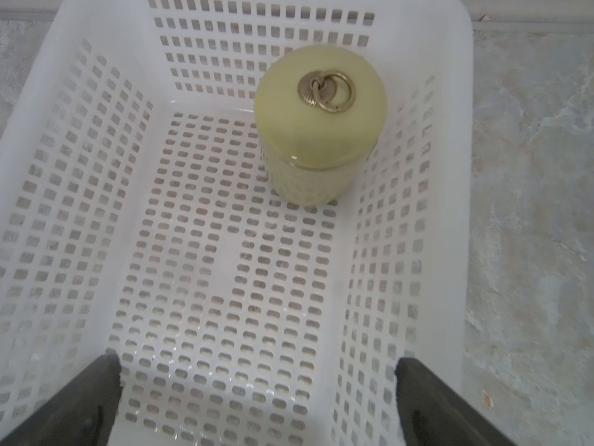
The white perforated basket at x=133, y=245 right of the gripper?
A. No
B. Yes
A. No

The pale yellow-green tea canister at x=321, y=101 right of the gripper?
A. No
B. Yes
B. Yes

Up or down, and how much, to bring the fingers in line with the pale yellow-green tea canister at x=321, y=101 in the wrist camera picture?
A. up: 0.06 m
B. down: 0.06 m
A. up: 0.06 m

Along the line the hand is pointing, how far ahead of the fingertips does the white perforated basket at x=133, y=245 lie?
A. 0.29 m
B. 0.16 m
B. 0.16 m

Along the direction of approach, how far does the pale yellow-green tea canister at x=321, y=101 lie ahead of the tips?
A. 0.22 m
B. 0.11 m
B. 0.11 m

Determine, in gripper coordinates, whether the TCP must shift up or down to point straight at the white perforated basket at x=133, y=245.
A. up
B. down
B. down

